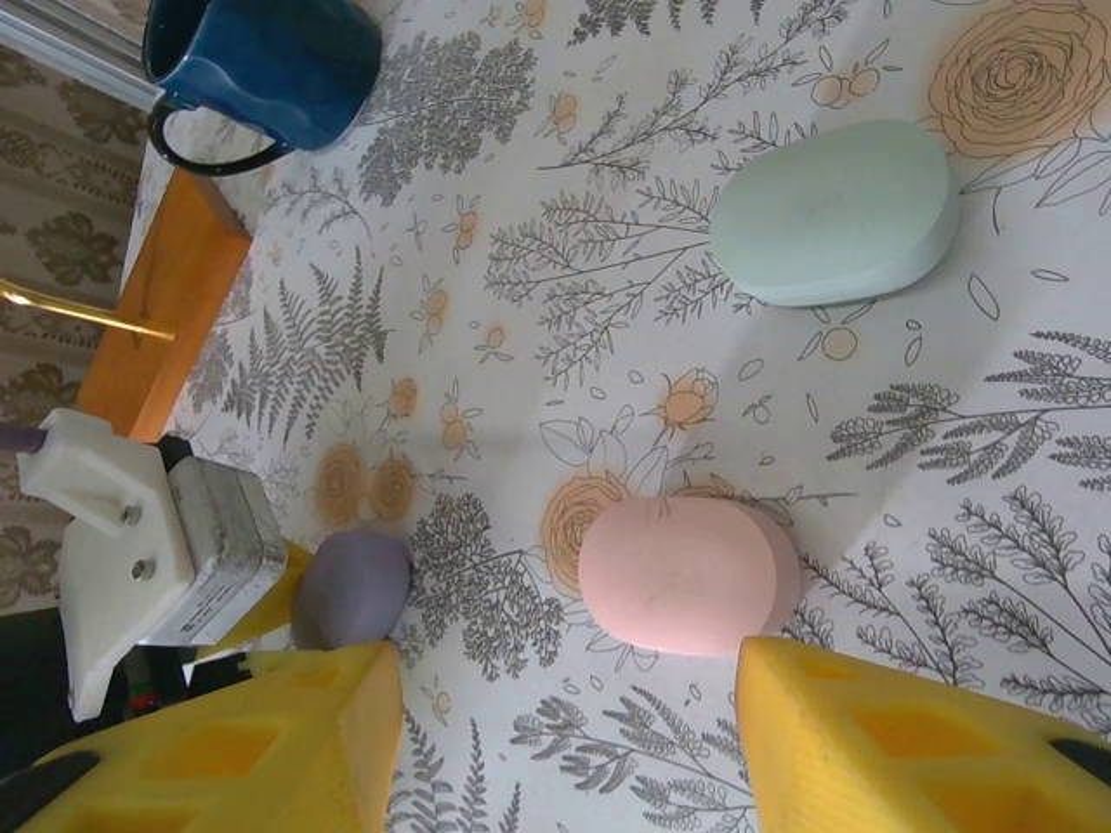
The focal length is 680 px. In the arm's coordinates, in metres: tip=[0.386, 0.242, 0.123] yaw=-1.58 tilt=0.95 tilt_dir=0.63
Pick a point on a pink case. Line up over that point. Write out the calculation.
Pink case: pixel (691, 573)
Going straight down, the gripper lands at: (830, 638)
Offset right in the image ≈ -0.024 m
Offset up in the image ≈ 0.017 m
Image right, in the arm's axes = (cos(yaw), sin(yaw)) = (cos(-1.58), sin(-1.58)) = (-0.009, -1.000)
Image up, in the arm's axes = (-sin(yaw), cos(yaw)) = (1.000, -0.009)
Move = offset right × image right + offset up × image up = -0.024 × (-0.009, -1.000) + 0.017 × (1.000, -0.009) = (0.017, 0.024) m
Goal = tip + move = (0.386, 0.242) + (0.017, 0.024) = (0.403, 0.266) m
Distance to move = √(0.017² + 0.024²) = 0.029 m
Already lined up (within 0.02 m)? 0.029 ≥ 0.02, so no
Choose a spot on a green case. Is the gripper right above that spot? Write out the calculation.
Green case: pixel (834, 212)
Going straight down, the gripper lands at: (830, 638)
Offset right in the image ≈ 0.023 m
Offset up in the image ≈ 0.100 m
Image right, in the arm's axes = (cos(yaw), sin(yaw)) = (cos(-1.58), sin(-1.58)) = (-0.009, -1.000)
Image up, in the arm's axes = (-sin(yaw), cos(yaw)) = (1.000, -0.009)
Move = offset right × image right + offset up × image up = 0.023 × (-0.009, -1.000) + 0.100 × (1.000, -0.009) = (0.100, -0.024) m
Goal = tip + move = (0.386, 0.242) + (0.100, -0.024) = (0.486, 0.218) m
Distance to move = √(0.100² + (-0.024)²) = 0.103 m
Lined up (within 0.02 m)? 0.103 ≥ 0.02, so no
